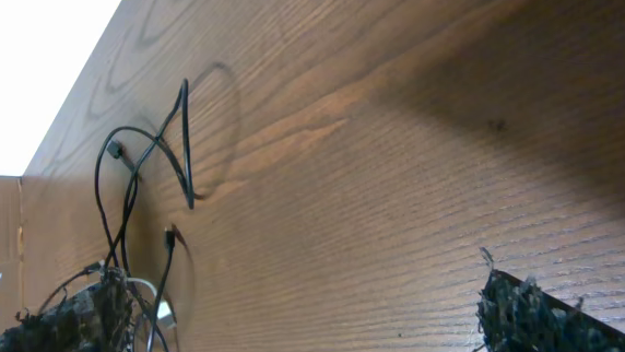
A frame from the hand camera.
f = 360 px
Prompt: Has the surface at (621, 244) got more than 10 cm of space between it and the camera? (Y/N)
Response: Y

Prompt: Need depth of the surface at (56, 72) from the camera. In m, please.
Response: Depth: 0.586 m.

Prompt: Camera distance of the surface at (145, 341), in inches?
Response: Roughly 15.4 in from the viewpoint.

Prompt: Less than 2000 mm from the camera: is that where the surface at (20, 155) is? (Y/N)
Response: Y

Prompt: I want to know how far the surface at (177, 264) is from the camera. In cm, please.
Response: That's 35.4 cm.

